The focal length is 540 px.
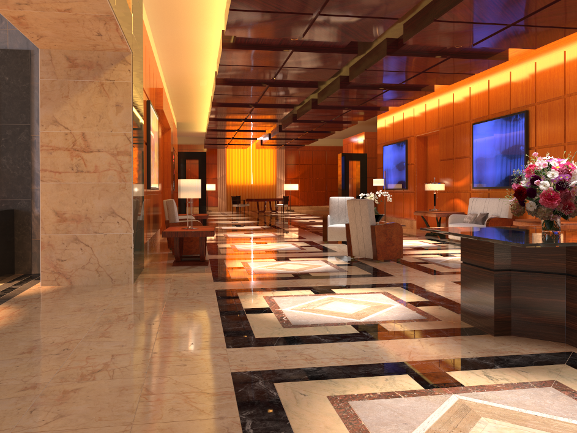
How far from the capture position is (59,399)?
114 inches

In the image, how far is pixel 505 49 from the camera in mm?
8679

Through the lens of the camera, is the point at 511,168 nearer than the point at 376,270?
No

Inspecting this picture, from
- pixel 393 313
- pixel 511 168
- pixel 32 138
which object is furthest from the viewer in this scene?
pixel 511 168

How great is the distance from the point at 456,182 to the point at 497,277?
30.3 feet

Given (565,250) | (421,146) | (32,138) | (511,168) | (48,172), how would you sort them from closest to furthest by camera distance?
(565,250) < (48,172) < (32,138) < (511,168) < (421,146)

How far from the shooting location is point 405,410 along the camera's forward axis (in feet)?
8.94

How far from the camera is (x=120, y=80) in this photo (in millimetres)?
6346

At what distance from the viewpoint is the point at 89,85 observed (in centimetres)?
629

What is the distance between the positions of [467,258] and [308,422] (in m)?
2.39

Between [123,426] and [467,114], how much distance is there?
1136 cm

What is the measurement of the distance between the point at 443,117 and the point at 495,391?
11.4 meters

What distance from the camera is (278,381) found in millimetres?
3141

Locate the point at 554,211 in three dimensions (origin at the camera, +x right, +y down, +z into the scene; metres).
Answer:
(2.09, -0.04, 4.26)

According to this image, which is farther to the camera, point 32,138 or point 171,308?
point 32,138

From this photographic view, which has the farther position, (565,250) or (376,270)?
(376,270)

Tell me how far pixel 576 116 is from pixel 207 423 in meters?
8.41

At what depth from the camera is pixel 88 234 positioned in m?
6.37

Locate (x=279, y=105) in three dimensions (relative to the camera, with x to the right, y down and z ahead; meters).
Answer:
(-0.23, -2.93, 14.22)

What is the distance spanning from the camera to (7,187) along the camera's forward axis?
7170 millimetres

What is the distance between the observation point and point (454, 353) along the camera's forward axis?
3649mm

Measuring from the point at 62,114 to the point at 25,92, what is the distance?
1.33 metres

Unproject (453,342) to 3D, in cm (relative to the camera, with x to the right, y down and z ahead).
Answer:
(119, 90, 393)
